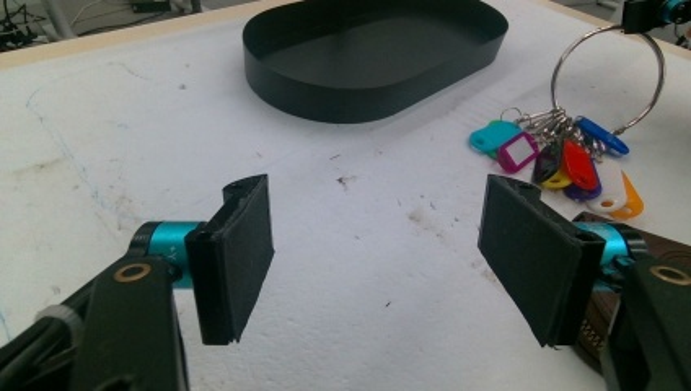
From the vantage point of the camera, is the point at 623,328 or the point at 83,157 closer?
the point at 623,328

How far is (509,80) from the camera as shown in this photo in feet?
1.129

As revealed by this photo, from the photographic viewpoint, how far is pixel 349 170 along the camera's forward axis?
23.3 cm

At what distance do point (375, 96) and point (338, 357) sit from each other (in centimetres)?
17.7

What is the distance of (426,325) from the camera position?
0.167 metres

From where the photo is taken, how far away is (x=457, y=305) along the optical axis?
17.6 centimetres

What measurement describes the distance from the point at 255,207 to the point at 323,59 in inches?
10.61

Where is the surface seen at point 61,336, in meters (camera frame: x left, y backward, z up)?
(0.051, -0.063, -0.025)

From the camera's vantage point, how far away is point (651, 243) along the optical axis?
0.181m

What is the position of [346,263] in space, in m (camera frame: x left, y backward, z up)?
(0.000, -0.185, -0.035)

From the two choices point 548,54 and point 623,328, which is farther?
point 548,54

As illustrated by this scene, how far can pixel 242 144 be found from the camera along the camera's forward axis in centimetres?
23.9

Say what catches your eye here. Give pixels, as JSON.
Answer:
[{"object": "ring", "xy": [608, 77]}]

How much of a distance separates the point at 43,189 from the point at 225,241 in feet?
0.620

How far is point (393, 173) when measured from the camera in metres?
0.235

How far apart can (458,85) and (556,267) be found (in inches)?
11.16

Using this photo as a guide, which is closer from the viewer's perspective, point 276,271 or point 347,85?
point 276,271

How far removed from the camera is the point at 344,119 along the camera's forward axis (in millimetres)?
263
